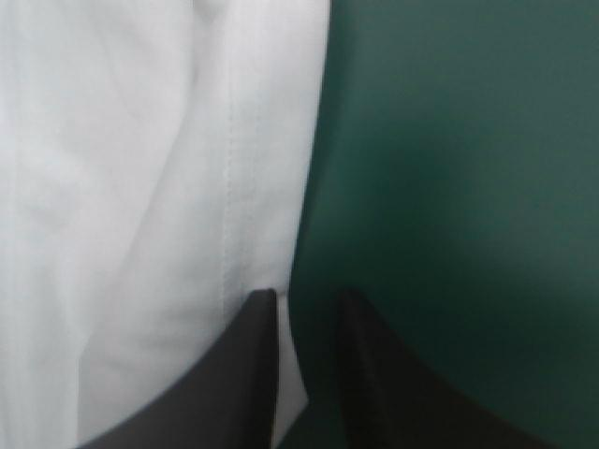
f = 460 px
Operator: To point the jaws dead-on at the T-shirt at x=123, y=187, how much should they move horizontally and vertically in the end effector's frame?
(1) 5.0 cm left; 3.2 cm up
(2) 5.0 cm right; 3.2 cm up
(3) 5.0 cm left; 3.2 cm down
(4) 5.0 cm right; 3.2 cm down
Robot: 1
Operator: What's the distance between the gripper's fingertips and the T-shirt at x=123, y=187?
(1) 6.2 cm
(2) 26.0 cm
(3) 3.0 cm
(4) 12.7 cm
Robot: 1
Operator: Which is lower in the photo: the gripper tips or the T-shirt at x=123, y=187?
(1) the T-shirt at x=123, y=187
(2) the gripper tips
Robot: 2
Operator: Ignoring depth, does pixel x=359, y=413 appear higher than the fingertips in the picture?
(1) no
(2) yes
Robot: 1
